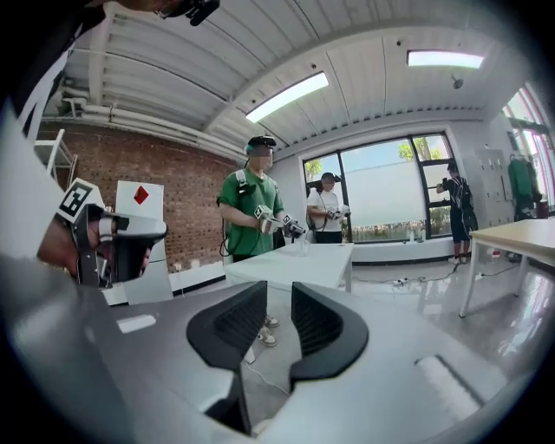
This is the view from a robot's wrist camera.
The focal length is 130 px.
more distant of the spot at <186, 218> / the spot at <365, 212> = the spot at <365, 212>
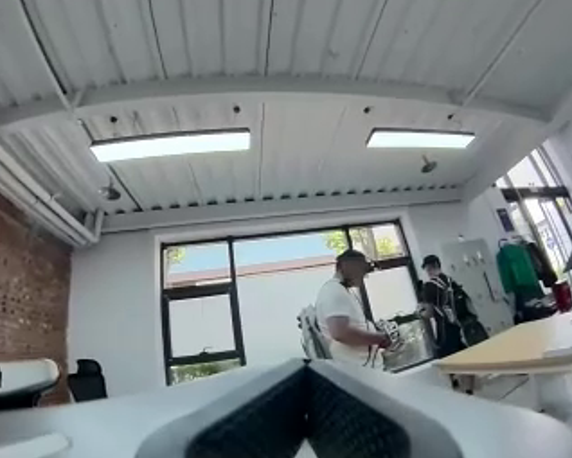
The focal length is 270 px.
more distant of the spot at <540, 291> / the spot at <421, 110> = the spot at <540, 291>
